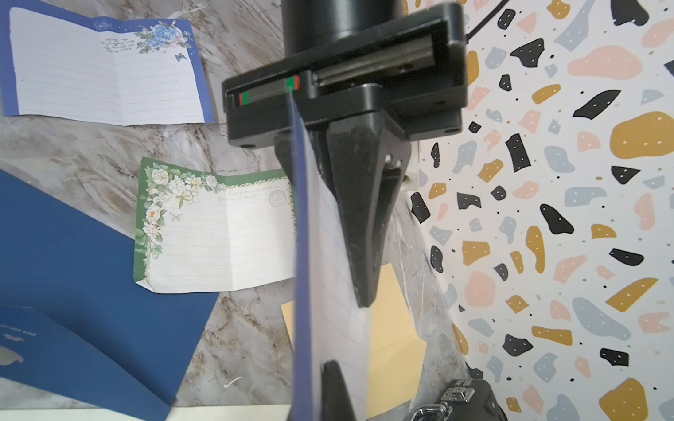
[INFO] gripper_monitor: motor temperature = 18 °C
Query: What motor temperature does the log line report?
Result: The log line reports a motor temperature of 18 °C.
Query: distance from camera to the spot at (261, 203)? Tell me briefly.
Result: About 334 mm.
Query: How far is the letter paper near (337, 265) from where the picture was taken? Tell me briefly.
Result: Somewhere near 119 mm.
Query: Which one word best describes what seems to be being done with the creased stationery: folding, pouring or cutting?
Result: Folding
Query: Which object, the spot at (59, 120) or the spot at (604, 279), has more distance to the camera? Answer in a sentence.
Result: The spot at (604, 279) is more distant.
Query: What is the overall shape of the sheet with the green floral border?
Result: Roughly rectangular
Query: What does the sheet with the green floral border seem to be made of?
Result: It seems to be made of paper.
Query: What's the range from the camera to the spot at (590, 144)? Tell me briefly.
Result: Maybe 427 mm.
